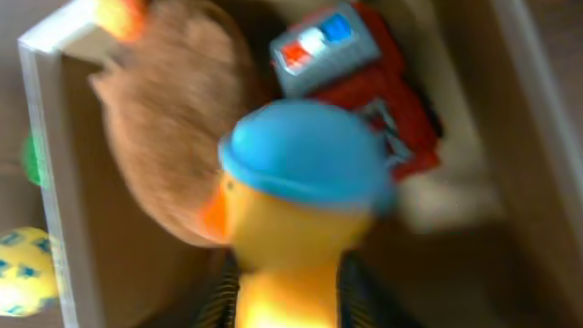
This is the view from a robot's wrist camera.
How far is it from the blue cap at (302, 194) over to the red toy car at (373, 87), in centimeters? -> I get 5.6 centimeters.
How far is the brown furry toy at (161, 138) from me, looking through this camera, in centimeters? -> That's 12.2 centimeters.
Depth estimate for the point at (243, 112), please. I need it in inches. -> 5.1 inches.
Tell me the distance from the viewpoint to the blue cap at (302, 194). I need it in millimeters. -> Around 91 millimeters.
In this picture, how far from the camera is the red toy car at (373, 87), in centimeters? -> 12.3 centimeters or so.
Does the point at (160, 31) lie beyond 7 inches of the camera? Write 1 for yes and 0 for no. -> 0
